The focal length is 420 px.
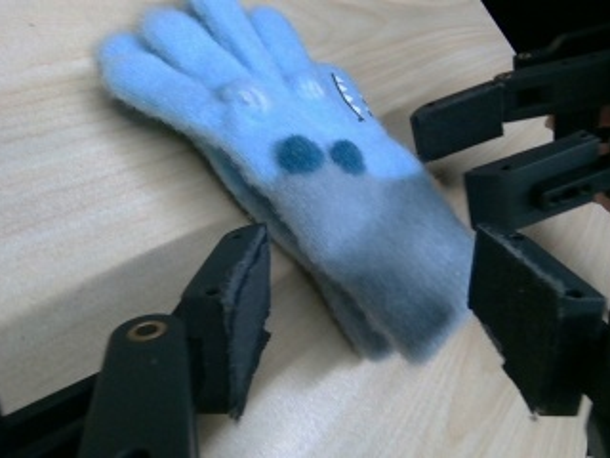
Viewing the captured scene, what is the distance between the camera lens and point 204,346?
7.0cm

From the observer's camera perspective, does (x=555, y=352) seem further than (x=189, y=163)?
No

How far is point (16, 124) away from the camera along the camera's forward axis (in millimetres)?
102

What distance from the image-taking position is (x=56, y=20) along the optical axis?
118mm

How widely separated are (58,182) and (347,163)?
7.6 centimetres

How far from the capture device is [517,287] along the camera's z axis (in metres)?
0.08

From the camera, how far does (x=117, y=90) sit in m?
0.11

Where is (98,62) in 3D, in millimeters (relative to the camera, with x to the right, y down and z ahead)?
(-58, -47, 120)

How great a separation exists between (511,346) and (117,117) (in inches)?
4.47

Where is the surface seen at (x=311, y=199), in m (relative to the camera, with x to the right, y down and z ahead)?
(0.002, -0.008, 0.117)

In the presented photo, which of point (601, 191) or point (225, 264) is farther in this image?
point (601, 191)

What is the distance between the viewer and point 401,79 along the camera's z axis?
224mm

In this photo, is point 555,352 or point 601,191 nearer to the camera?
point 555,352

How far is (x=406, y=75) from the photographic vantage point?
23.0 centimetres

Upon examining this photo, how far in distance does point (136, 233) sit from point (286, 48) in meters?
0.08

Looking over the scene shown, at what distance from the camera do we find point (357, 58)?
20.5cm

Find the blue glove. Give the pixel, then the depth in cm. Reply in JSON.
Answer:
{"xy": [313, 182], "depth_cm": 11.8}

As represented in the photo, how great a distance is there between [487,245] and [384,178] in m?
0.05
